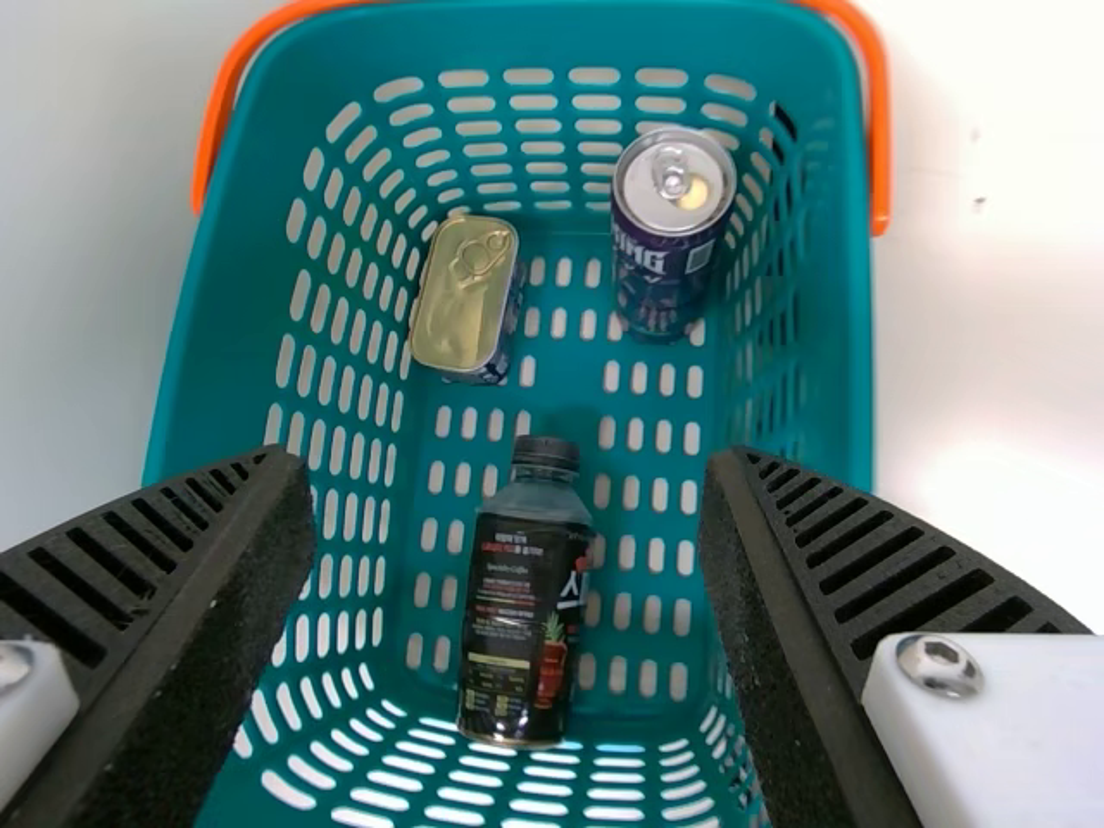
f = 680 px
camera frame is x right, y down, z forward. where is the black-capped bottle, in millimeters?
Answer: [-13, 91, 354]
